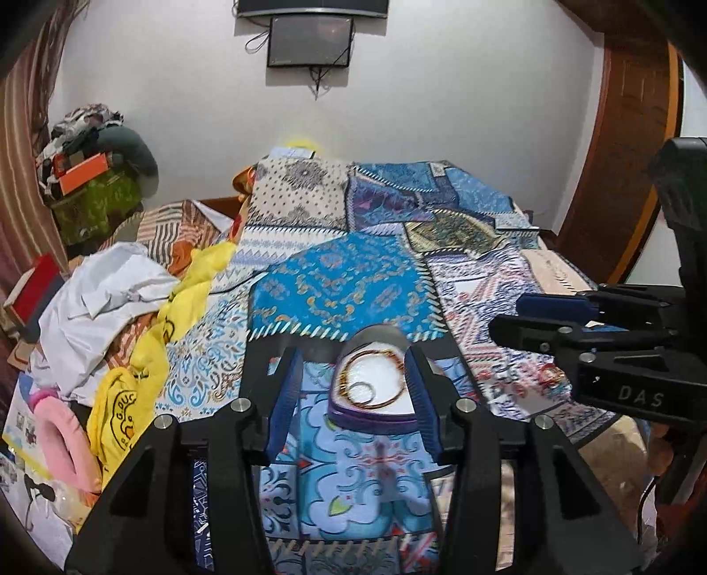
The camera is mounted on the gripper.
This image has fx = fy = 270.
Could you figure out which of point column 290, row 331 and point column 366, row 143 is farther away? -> Point column 366, row 143.
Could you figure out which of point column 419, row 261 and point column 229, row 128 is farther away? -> Point column 229, row 128.
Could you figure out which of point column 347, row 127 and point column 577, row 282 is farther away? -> Point column 347, row 127.
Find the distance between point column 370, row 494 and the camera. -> Around 152 mm.
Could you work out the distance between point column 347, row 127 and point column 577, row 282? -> Around 1308 mm.
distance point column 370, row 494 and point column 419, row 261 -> Around 305 mm.
